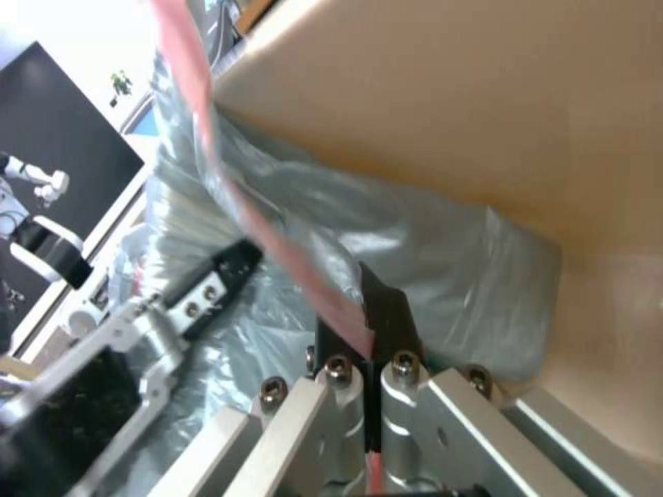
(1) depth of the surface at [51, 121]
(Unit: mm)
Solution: 4058mm.
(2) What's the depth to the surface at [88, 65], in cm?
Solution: 426cm.
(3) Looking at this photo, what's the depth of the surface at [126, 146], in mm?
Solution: 4589mm.
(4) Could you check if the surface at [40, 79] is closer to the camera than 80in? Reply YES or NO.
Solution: NO.
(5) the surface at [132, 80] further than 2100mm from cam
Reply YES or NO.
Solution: YES.
